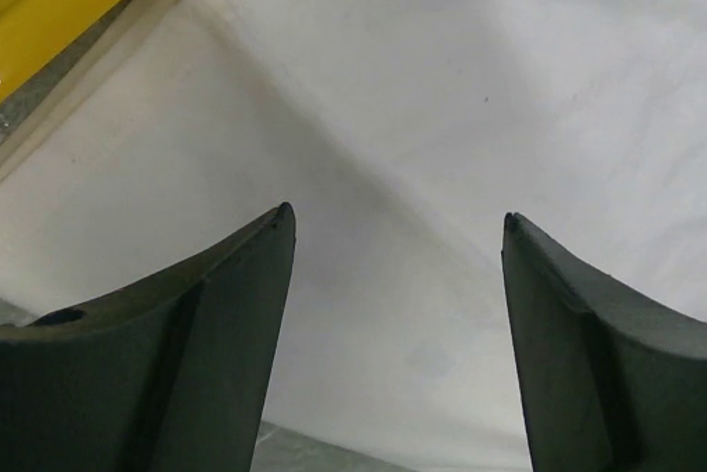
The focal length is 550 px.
**Question:** Is the cloth at (429,29) more than 2 in distant from the gripper fingertips along a straight line?
**Answer:** yes

**Question:** In this photo, is the gripper on the left or the right side of the yellow tray at (39,0)?
**Answer:** right

**Question:** Would a 1 in advance along the gripper axis leave the fingertips short of the level of the yellow tray at (39,0)?
**Answer:** no

